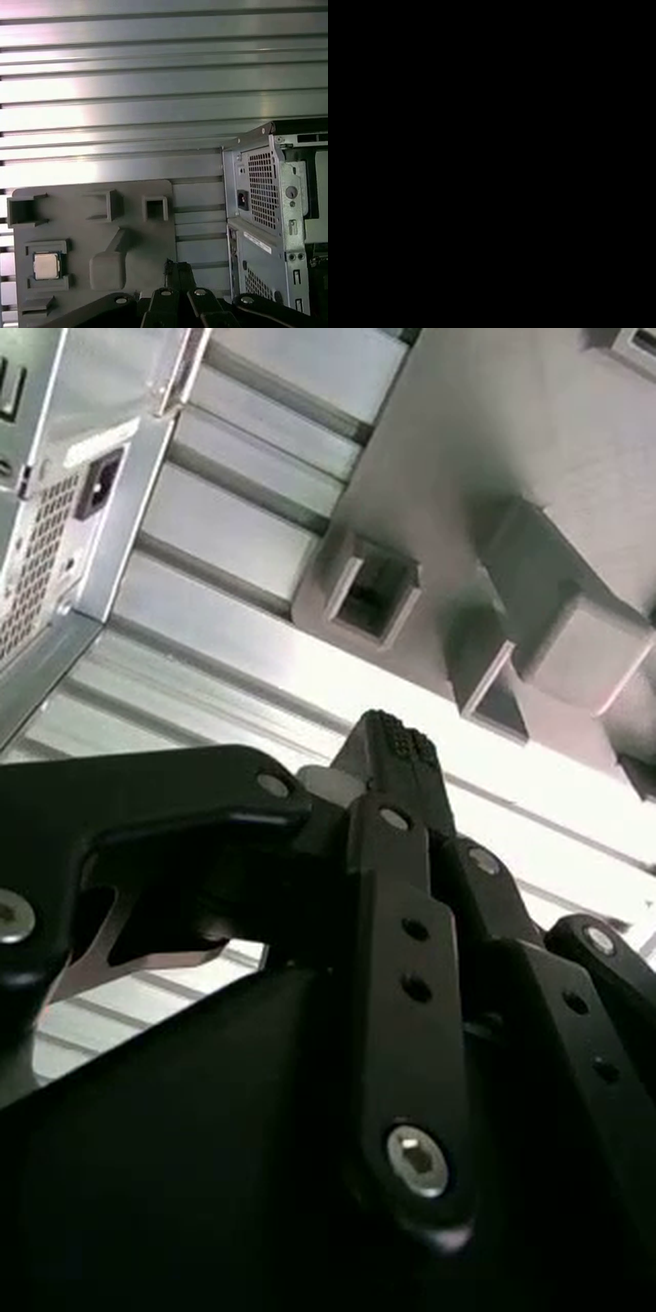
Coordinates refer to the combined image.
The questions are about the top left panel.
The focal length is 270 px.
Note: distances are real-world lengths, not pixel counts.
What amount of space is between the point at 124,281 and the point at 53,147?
8.90 inches

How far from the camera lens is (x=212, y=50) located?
1.278 ft

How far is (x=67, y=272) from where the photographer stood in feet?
1.19

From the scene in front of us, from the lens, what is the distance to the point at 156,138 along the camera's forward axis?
0.38 metres

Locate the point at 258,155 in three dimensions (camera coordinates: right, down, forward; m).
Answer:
(0.099, -0.009, 0.284)

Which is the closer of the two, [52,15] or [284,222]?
[284,222]

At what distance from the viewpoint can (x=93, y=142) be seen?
37.8cm

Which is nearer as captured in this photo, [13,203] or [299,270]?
[299,270]

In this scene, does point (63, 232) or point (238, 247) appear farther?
point (63, 232)

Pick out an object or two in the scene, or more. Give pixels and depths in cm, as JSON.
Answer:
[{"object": "cpu", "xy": [48, 266], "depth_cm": 34.9}]

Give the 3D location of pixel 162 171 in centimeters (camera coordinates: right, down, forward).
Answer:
(-0.2, 1.0, 37.9)

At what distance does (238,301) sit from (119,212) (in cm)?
28.1

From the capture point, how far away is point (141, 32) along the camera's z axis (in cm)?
38.7

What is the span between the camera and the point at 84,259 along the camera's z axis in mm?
364

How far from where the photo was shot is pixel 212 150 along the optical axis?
0.38 m

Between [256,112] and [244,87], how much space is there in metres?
0.04

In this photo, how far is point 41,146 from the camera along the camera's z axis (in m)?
0.38

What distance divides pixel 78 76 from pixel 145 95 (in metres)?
0.10
